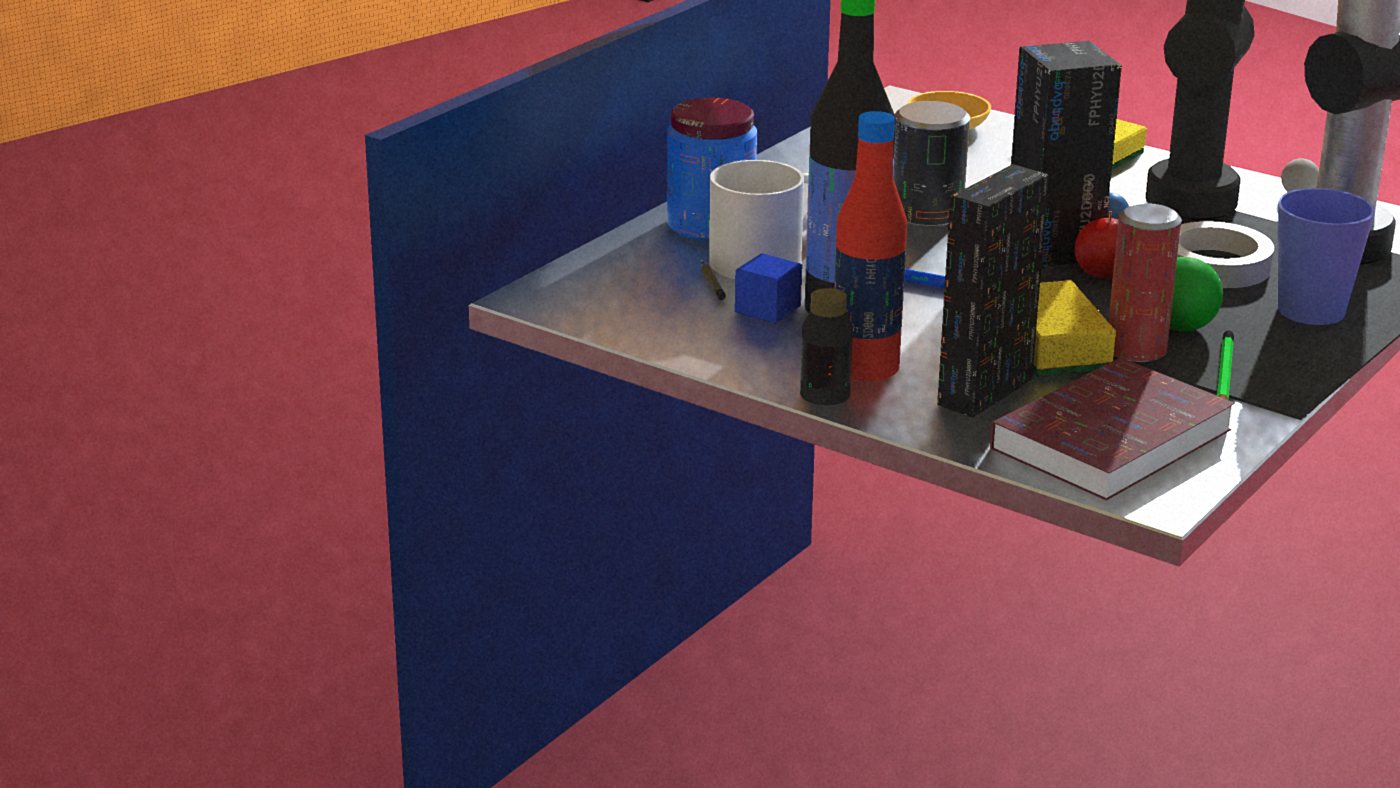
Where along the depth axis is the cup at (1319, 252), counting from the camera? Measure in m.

2.09

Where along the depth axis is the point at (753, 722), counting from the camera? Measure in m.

2.70

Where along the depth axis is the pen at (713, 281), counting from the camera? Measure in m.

2.19

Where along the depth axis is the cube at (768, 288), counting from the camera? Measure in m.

2.12

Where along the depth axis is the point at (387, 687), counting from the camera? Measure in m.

2.76

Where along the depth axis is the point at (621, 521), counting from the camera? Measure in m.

2.66

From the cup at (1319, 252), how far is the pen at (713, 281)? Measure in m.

0.55

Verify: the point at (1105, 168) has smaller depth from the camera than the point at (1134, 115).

yep

